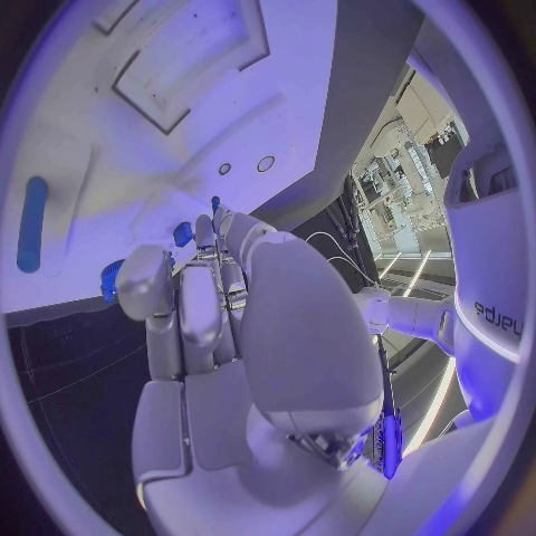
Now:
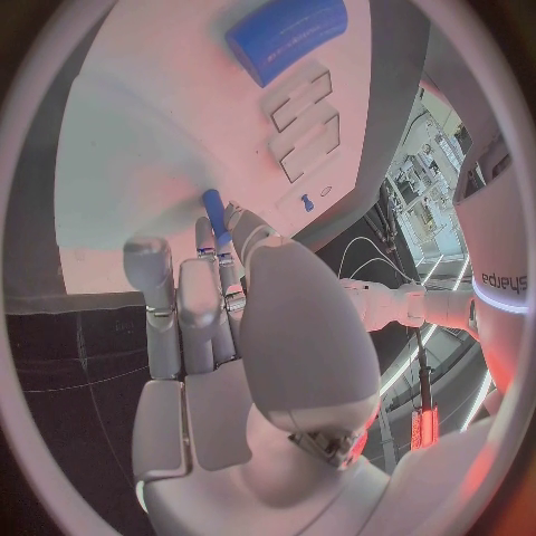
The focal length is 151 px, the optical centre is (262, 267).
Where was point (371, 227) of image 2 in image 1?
[332, 221]
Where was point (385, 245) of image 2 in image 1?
[347, 242]
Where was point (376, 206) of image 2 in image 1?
[339, 200]
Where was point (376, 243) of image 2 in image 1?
[338, 240]
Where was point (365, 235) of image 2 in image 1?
[326, 230]
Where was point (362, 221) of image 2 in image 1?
[323, 215]
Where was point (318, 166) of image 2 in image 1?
[246, 116]
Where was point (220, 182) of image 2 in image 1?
[59, 157]
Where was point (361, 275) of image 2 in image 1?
hidden
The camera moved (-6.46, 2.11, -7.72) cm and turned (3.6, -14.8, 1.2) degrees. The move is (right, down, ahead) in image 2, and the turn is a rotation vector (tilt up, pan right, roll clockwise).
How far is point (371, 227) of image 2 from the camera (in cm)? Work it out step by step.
Same point in image 1: (332, 221)
Lens distortion: too large to triangulate
Depth ≈ 63.5 cm
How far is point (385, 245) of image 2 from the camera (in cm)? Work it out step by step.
Same point in image 1: (347, 242)
Lens distortion: too large to triangulate
Depth ≈ 60.5 cm
